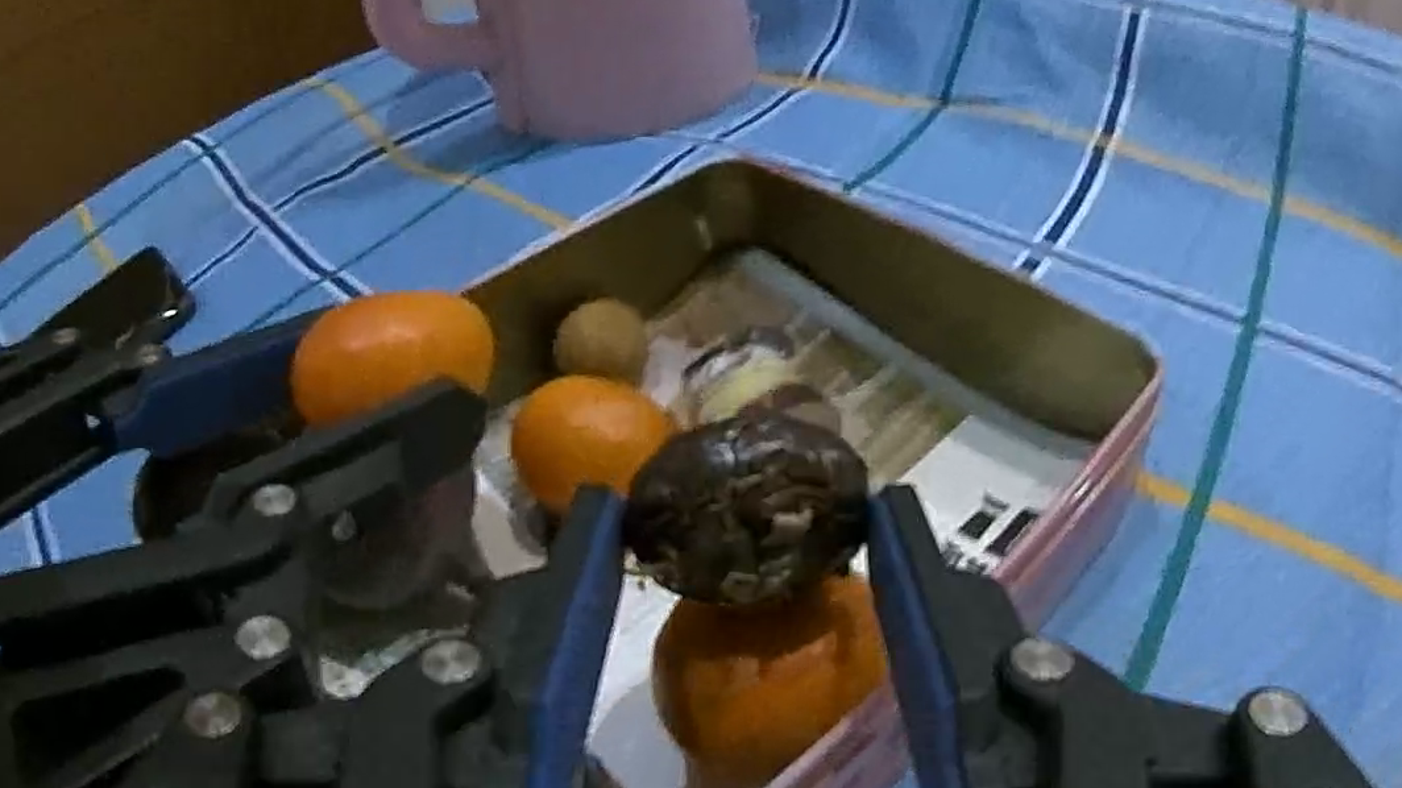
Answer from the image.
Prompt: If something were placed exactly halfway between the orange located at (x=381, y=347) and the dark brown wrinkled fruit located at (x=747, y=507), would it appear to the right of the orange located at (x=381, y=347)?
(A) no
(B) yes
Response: B

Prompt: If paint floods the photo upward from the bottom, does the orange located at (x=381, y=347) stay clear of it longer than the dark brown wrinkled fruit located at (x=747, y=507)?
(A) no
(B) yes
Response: B

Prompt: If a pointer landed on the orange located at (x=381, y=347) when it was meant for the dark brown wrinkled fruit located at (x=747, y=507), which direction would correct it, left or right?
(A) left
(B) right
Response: B

